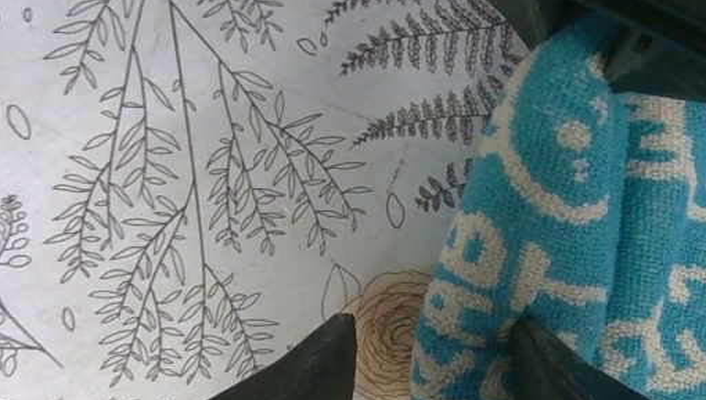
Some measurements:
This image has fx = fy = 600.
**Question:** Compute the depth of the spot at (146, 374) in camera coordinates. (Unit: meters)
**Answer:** Roughly 0.156 meters

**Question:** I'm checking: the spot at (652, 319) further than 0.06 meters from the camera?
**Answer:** Yes

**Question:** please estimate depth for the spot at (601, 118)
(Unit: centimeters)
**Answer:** Roughly 12.1 centimeters

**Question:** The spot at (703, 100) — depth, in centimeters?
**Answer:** Roughly 9.6 centimeters

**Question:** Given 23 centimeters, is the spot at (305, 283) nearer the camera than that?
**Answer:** Yes

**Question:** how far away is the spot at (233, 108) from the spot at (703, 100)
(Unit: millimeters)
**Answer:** Roughly 106 millimeters

